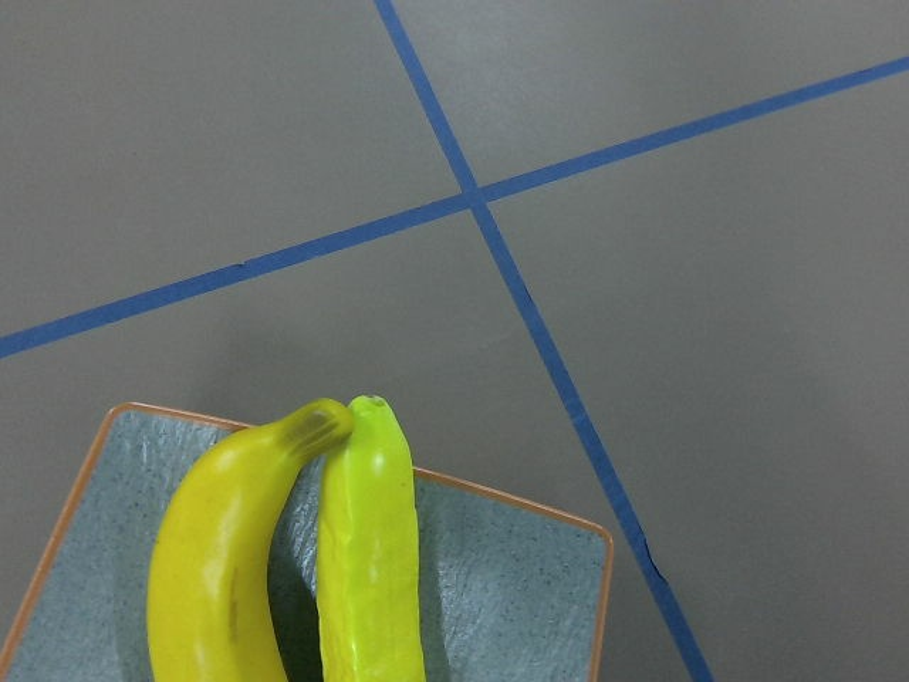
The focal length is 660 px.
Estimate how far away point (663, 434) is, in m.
0.36
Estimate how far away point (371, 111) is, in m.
0.39
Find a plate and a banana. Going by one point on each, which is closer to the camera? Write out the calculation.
Plate: at (516, 569), depth ≈ 27.2 cm
Banana: at (367, 540), depth ≈ 23.6 cm
Compare the depths: 23.6 < 27.2
Closer to the camera: banana
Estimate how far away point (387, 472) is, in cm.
24.0
